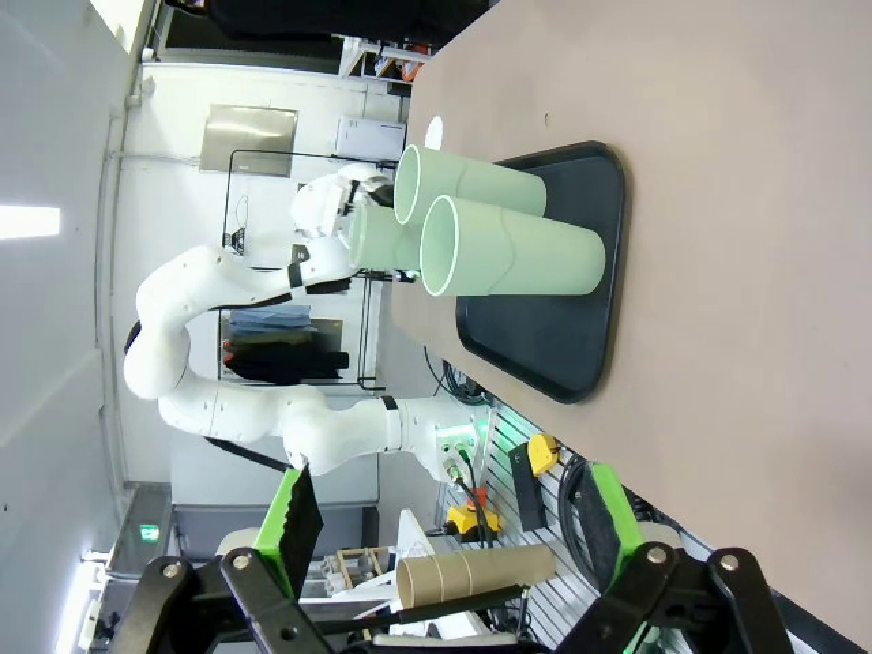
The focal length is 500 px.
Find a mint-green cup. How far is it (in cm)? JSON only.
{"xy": [483, 248], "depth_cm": 38.7}
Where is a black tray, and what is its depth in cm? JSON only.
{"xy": [547, 339], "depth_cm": 53.7}
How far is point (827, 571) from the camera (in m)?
0.216
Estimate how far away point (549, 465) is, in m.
0.760
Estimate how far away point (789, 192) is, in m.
0.260
